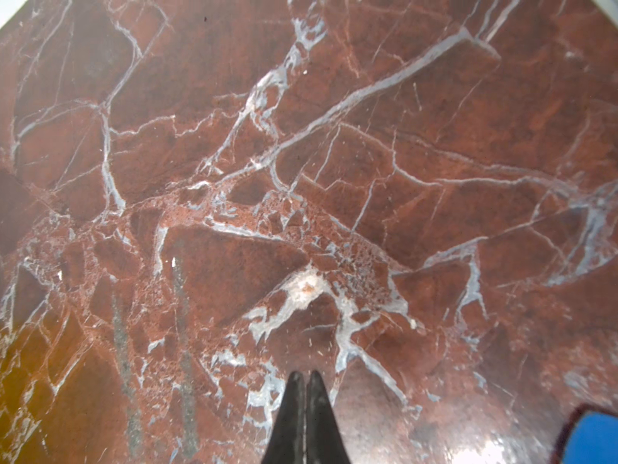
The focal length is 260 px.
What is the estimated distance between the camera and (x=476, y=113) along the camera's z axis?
0.419 feet

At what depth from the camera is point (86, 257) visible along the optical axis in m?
0.183

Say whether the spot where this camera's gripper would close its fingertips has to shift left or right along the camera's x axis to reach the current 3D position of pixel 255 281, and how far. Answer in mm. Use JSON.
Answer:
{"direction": "left", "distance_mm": 27}

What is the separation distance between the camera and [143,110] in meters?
0.183

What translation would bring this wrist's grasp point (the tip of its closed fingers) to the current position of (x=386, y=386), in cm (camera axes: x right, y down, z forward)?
(4.0, 1.8, 3.2)

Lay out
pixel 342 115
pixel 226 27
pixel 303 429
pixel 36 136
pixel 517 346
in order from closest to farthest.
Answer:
pixel 303 429
pixel 517 346
pixel 342 115
pixel 226 27
pixel 36 136

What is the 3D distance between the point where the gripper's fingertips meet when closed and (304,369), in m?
0.045

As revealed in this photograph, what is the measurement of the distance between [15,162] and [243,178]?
0.720 feet

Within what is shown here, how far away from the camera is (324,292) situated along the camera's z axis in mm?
137

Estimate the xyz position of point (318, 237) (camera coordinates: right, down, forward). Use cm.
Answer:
(0.5, 0.3, 14.1)

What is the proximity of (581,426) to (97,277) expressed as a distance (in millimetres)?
270

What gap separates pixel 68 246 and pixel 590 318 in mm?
306

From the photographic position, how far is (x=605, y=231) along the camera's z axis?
0.111 m

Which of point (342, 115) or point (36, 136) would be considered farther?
point (36, 136)

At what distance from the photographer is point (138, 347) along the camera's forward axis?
0.539ft

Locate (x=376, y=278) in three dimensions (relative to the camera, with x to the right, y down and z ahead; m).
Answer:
(0.034, 0.022, 0.132)

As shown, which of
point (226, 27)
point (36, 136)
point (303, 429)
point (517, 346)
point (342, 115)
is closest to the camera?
point (303, 429)

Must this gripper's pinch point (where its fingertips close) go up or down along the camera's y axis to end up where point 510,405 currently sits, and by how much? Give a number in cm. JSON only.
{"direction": "down", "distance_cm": 1.8}

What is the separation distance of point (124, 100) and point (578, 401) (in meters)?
0.300

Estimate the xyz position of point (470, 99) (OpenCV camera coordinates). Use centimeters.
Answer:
(7.8, -6.0, 12.9)

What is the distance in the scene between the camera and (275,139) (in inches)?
6.06

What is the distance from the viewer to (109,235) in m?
0.180

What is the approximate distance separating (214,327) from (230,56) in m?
0.160

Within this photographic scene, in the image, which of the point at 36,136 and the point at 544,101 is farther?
the point at 36,136

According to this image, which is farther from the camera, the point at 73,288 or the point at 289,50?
the point at 73,288

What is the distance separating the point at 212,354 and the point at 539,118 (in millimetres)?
200

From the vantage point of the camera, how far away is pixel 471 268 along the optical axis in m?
0.122
